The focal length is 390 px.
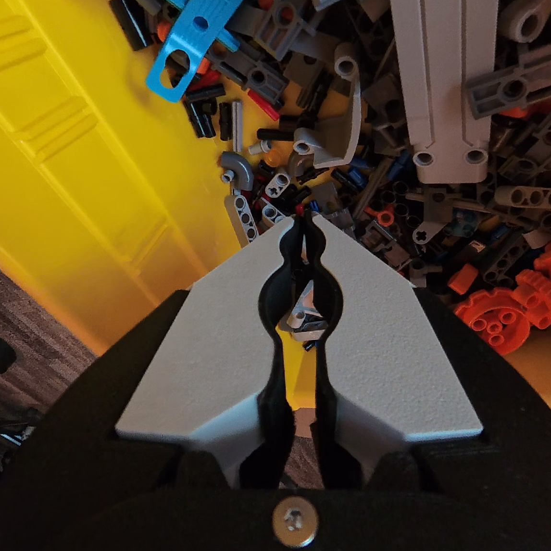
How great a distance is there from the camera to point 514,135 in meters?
0.122

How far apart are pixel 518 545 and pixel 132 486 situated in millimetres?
53

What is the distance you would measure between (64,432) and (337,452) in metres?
0.189

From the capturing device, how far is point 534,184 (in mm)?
131

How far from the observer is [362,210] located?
17.3cm

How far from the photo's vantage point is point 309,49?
11.9 centimetres

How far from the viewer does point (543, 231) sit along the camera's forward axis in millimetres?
150

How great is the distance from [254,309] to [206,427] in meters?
0.030

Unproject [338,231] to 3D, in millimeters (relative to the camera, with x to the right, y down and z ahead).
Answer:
(20, -14, 118)

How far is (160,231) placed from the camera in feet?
0.498

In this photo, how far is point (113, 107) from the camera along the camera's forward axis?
13.3cm

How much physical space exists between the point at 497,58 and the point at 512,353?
15.0cm

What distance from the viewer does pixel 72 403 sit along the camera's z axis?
74 millimetres

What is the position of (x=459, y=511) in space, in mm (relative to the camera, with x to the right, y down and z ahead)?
(25, 31, 51)

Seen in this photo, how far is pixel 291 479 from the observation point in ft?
8.859

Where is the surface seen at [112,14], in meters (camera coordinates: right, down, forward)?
(-0.055, -0.090, 0.132)

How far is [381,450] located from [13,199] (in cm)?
10.9
